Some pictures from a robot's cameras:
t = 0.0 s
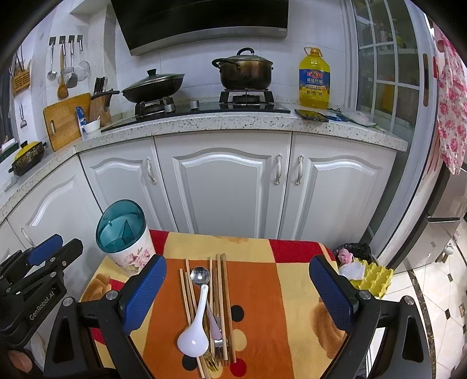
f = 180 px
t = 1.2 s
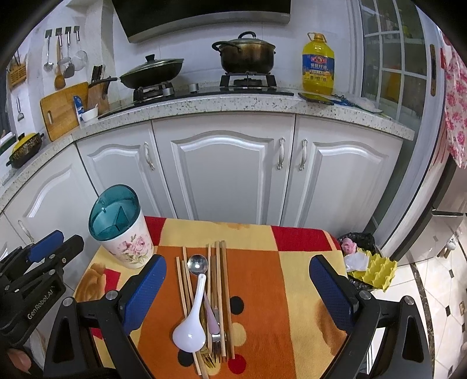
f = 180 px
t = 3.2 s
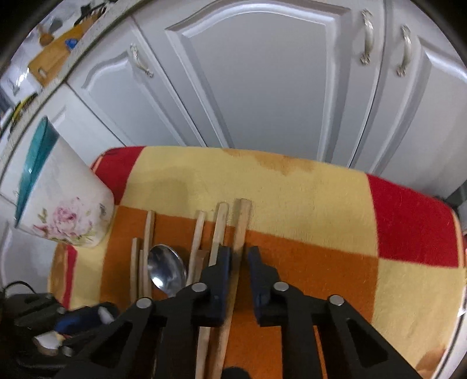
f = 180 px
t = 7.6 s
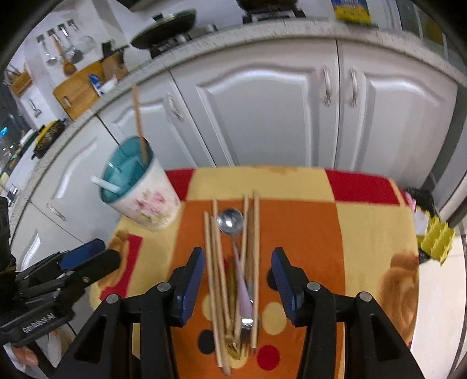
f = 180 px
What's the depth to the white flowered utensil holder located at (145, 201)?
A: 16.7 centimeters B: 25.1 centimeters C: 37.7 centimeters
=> B
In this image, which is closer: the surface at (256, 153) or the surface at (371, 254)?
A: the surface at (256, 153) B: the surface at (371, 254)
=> B
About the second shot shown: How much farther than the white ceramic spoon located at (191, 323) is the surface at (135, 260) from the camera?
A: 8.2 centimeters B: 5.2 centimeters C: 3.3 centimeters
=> A
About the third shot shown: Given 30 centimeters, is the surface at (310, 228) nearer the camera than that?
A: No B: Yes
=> B
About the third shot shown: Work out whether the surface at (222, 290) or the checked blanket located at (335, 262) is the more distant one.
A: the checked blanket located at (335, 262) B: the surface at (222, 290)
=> A
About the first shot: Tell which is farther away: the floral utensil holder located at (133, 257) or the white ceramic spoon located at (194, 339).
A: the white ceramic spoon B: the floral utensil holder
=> B
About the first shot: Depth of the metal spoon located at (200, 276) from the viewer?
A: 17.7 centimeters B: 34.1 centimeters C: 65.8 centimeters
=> B
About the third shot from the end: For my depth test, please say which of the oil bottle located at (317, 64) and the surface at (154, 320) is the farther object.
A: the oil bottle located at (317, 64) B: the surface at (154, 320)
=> A
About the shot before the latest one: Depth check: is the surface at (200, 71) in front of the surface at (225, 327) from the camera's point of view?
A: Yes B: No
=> B
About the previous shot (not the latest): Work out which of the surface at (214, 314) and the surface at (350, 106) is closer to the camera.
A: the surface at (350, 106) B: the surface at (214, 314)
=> B
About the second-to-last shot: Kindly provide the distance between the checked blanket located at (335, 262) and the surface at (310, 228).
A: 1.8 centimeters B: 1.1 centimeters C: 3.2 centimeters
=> C
